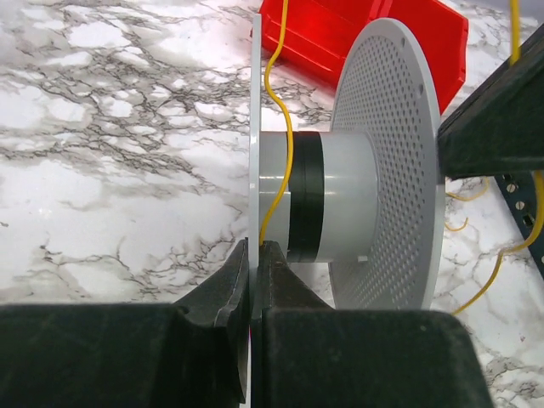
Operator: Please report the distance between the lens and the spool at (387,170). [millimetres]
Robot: 156 millimetres
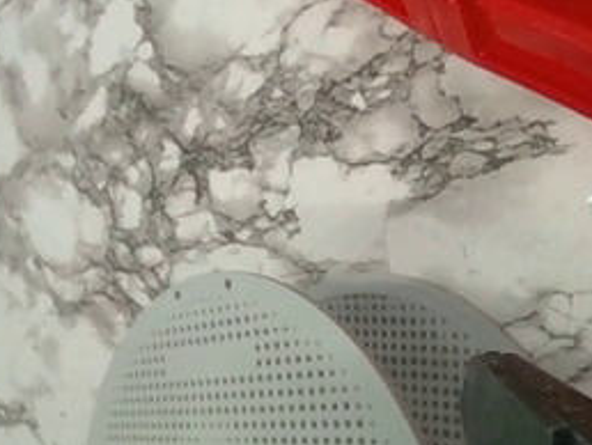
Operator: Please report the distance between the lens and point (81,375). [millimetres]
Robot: 504 millimetres
